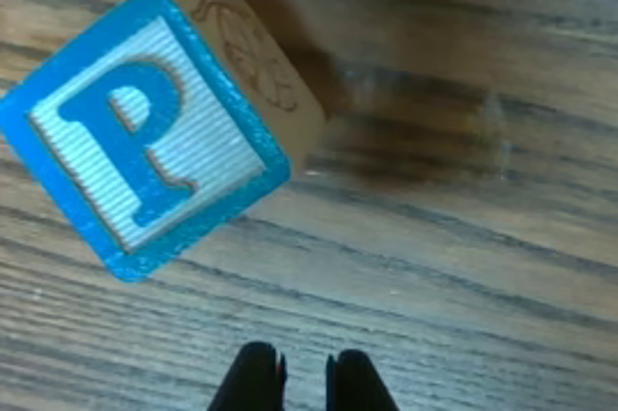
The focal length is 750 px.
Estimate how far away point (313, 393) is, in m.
0.133
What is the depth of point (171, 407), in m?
0.138
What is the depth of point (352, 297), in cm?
12.8
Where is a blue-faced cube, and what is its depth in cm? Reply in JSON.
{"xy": [159, 125], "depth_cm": 9.3}
